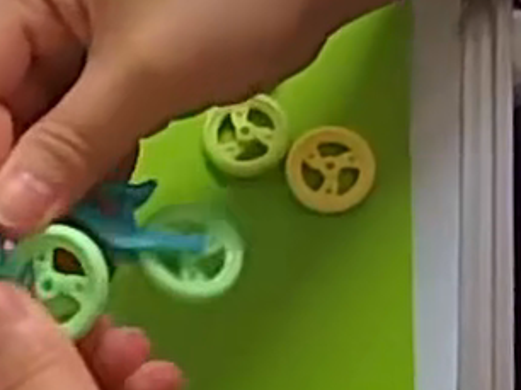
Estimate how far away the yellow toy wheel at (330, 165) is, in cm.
40.3
